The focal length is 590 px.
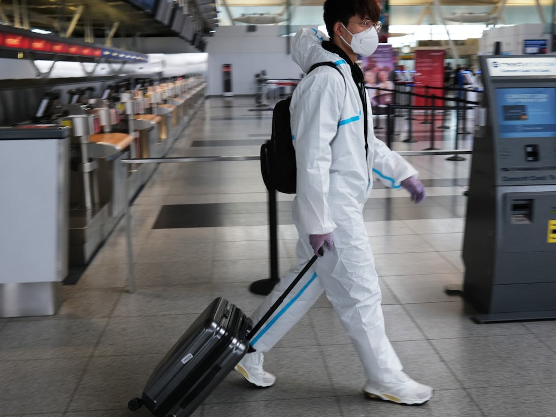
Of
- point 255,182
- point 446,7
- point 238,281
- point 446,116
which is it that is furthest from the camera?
point 446,7

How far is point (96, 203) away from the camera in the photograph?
5341 millimetres

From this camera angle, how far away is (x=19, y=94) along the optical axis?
21.7 feet

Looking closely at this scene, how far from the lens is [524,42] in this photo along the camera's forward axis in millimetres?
22925

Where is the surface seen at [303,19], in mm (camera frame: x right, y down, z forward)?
(1429, -10580, 32939)

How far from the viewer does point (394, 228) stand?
5.06 metres

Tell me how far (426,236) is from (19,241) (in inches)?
119

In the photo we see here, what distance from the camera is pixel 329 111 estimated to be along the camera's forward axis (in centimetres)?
205

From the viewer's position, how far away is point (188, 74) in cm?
2111

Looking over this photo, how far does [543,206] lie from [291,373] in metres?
1.55

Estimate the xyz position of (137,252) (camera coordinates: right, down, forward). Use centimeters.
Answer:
(-107, 33, 456)

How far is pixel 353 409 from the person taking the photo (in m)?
2.29

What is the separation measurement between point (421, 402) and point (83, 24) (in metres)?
13.1

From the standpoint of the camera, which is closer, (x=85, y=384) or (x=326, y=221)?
(x=326, y=221)

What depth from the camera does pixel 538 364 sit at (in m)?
2.59

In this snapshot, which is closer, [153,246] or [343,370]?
[343,370]

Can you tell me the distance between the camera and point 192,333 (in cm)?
213

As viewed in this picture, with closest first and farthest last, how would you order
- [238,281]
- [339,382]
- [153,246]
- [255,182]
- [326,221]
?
[326,221], [339,382], [238,281], [153,246], [255,182]

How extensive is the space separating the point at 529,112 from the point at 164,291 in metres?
2.34

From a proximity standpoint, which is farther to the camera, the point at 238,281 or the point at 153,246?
the point at 153,246

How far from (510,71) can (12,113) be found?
5.23 metres

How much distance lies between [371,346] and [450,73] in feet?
88.5

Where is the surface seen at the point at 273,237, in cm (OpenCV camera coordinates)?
(-3, 18, 367)
